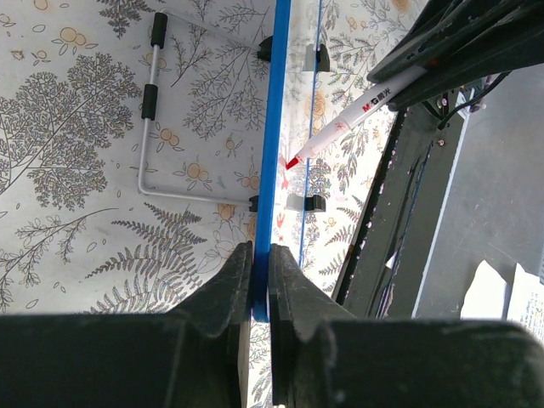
Operator: Ignoring left-right and up-down, how far ahead of the fingers along the tool axis is the slim white marker pen at (377, 97), in inches? Tell me briefly.
Robot: 2.7 inches forward.
Operator: If the gripper were to line up with the slim white marker pen at (377, 97), would it shift left or right? Answer in a sentence.
Robot: That's right.
